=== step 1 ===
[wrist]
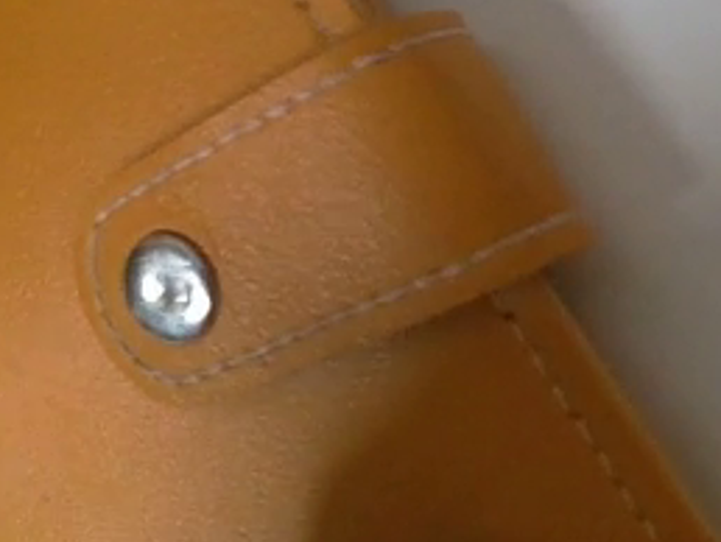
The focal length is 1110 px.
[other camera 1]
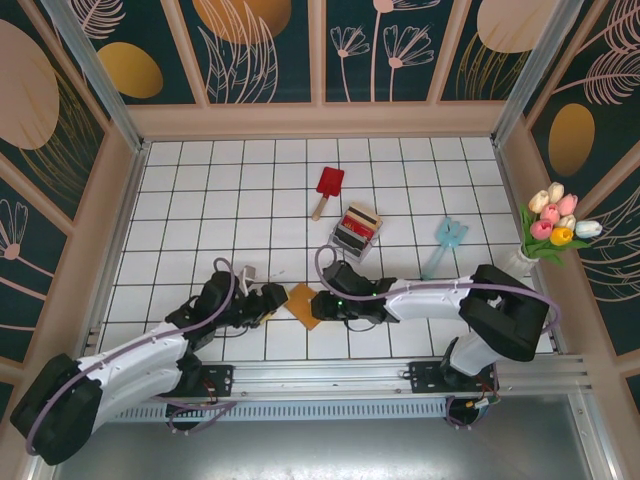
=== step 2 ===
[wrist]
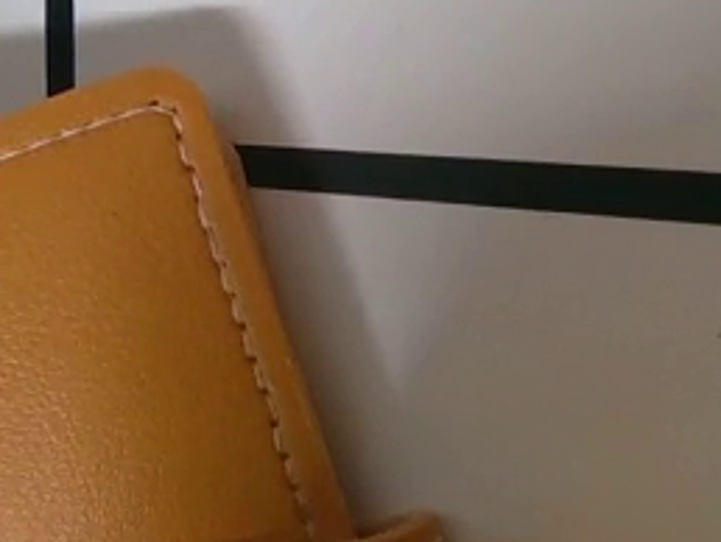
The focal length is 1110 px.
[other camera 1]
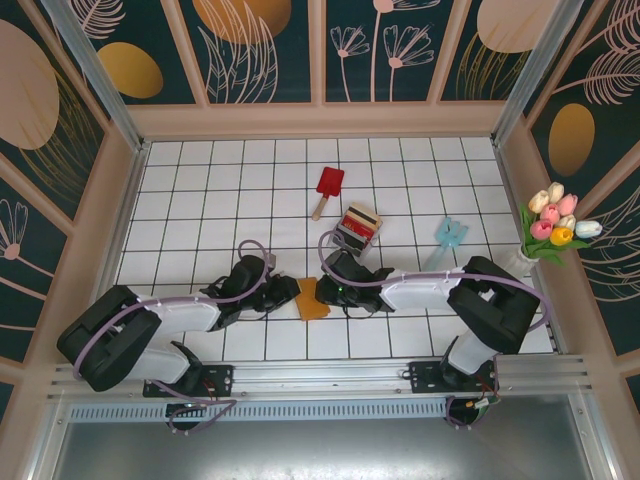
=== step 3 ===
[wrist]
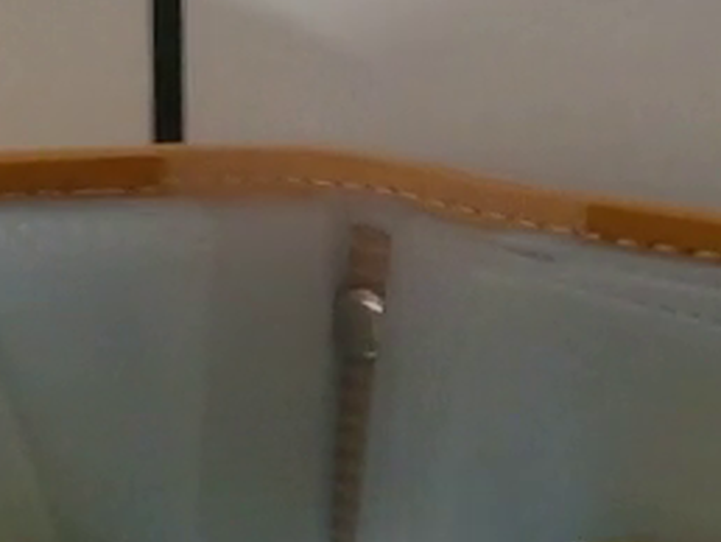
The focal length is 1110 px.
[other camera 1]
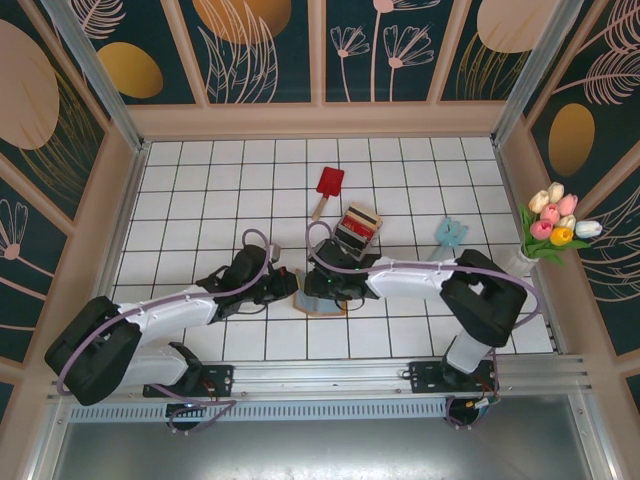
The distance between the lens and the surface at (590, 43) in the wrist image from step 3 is 9.5 centimeters.
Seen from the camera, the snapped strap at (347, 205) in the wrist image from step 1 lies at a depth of 8.5 centimeters.
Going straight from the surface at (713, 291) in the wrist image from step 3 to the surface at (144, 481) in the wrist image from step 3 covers 5.3 centimeters.
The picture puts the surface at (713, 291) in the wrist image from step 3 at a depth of 9.0 centimeters.
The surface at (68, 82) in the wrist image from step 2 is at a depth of 11.2 centimeters.
